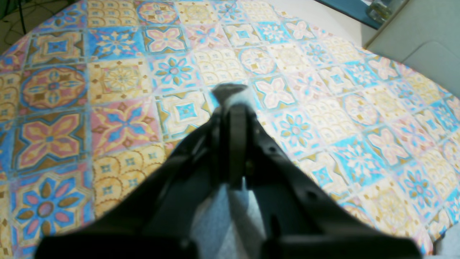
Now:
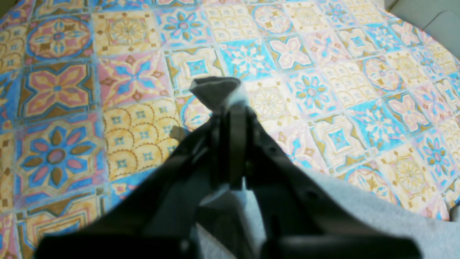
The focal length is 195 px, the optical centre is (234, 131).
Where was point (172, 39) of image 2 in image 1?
[163, 84]
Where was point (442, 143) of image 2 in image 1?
[424, 175]
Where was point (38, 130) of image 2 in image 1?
[30, 182]
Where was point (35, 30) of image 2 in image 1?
[29, 79]
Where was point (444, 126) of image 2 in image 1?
[425, 157]
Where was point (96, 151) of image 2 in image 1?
[83, 203]
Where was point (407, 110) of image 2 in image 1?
[386, 143]
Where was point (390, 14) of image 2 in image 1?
[366, 52]
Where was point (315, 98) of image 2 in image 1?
[299, 136]
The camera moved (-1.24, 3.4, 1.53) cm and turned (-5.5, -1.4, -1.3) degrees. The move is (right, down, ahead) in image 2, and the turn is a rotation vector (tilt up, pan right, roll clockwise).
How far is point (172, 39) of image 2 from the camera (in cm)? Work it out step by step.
Match in image 1: (163, 84)
Lens distortion: small
Without the rotation = (163, 84) rotated by (5.5, 1.4, 1.3) degrees = (168, 63)
Disparity in y = 63 - 39 = 24 px
Pixels from centre = 63 - 131 = -68 px
Depth = (focal length · move down - pixels from centre · move ahead) / disparity = (195 · 3.4 - (-68) · 1.53) / 24 = (663 - (-104.04)) / 24 = 767.04 / 24 = 32.0 cm
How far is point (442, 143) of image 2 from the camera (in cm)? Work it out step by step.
Match in image 1: (424, 175)
Lens distortion: small
Without the rotation = (424, 175) rotated by (5.5, 1.4, 1.3) degrees = (429, 161)
Disparity in y = 161 - 143 = 18 px
Pixels from centre = 161 - 131 = 30 px
Depth = (focal length · move down - pixels from centre · move ahead) / disparity = (195 · 3.4 - 30 · 1.53) / 18 = (663 - 45.9) / 18 = 617.1 / 18 = 34.3 cm
